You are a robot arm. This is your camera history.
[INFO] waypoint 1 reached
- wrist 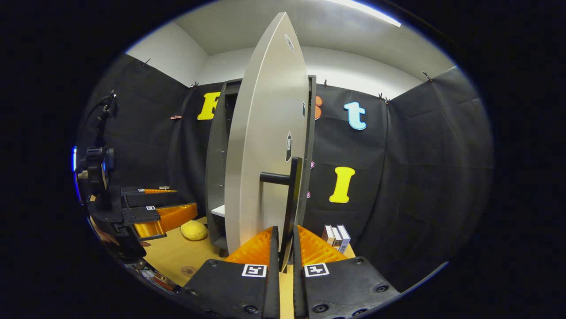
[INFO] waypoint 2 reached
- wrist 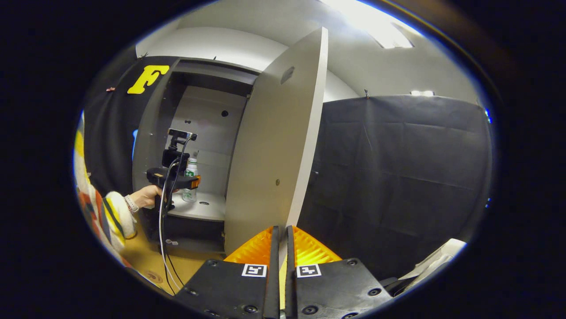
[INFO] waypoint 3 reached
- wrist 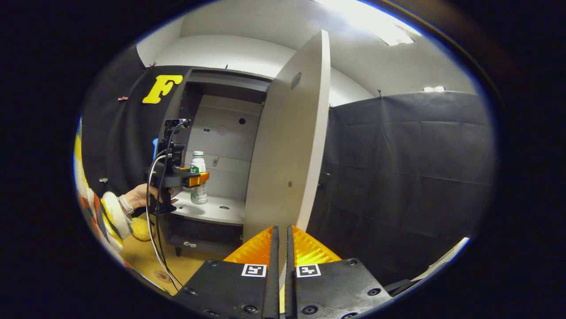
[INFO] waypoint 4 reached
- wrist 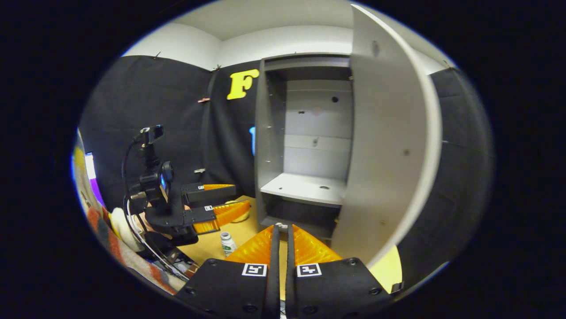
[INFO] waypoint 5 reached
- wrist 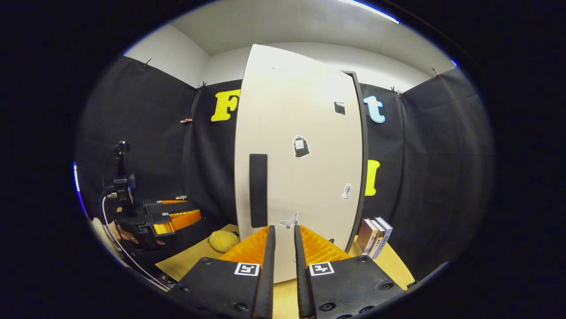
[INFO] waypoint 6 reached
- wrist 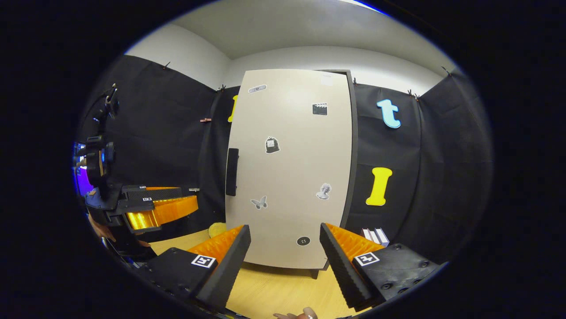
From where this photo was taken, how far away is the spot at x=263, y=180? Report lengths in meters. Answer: 0.368
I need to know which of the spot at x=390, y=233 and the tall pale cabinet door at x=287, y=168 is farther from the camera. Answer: spot at x=390, y=233
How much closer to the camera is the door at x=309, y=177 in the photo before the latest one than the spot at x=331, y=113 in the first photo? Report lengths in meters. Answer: 0.629
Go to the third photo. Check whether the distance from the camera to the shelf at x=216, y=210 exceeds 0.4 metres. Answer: yes
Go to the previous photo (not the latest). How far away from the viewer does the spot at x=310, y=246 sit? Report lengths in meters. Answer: 0.095
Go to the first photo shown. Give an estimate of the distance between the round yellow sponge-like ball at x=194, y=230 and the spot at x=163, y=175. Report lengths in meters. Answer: 0.635
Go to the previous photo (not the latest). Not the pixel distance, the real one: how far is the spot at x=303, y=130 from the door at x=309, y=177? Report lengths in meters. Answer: 0.110
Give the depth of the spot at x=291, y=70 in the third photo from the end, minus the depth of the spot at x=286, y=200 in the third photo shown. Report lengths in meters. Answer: 0.304
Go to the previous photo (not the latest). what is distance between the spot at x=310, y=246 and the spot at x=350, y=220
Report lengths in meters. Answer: 0.356
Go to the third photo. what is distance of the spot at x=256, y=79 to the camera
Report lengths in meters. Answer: 0.479
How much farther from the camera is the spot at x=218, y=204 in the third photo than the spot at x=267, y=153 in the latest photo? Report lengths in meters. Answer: 0.182
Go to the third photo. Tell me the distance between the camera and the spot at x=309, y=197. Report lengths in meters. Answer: 0.146
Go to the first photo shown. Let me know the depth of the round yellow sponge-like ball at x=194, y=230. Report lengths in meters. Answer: 0.578
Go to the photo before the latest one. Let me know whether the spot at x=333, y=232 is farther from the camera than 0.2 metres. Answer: yes
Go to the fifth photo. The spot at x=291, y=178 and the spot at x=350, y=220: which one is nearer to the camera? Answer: spot at x=291, y=178
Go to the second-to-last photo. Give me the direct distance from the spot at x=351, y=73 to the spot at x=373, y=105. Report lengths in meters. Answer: 0.660
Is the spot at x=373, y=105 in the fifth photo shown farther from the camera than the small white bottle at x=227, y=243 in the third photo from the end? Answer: yes
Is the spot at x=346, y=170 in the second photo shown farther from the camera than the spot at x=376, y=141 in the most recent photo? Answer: yes
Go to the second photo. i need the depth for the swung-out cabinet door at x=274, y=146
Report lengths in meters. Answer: 0.196
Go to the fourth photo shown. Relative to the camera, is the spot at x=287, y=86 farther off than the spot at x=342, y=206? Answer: yes
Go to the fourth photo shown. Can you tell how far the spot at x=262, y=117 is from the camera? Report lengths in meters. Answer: 0.520
